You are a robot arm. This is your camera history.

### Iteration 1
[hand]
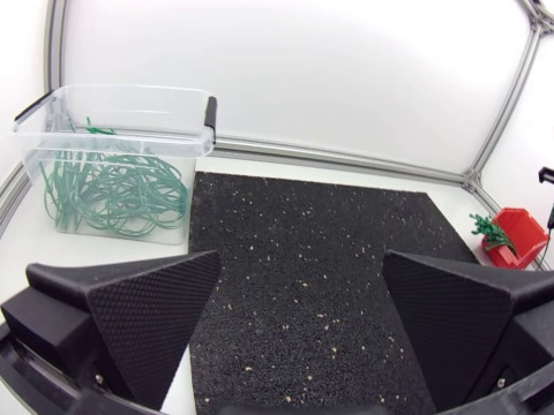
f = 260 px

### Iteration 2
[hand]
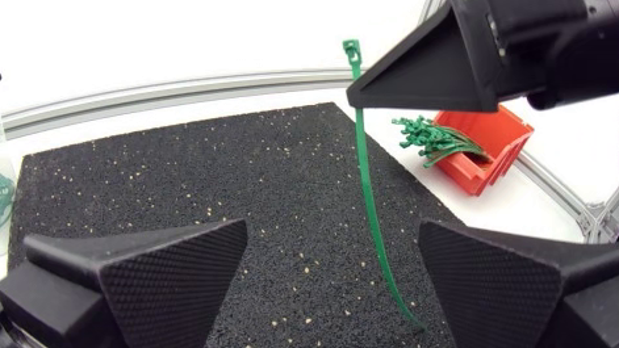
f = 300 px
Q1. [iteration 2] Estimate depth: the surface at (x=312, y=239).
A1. Looks like 342 mm.

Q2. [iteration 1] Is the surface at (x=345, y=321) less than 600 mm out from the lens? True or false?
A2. true

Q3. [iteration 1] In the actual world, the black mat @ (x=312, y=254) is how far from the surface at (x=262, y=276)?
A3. 92 mm

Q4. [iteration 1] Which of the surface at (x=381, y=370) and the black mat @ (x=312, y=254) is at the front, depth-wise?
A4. The surface at (x=381, y=370), I think.

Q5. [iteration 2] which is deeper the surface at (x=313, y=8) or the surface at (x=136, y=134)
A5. The surface at (x=313, y=8) is deeper.

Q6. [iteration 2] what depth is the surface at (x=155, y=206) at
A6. Looks like 323 mm.

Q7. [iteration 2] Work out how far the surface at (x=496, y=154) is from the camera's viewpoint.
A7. Maybe 579 mm.

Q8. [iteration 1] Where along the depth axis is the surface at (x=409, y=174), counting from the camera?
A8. Looks like 724 mm.

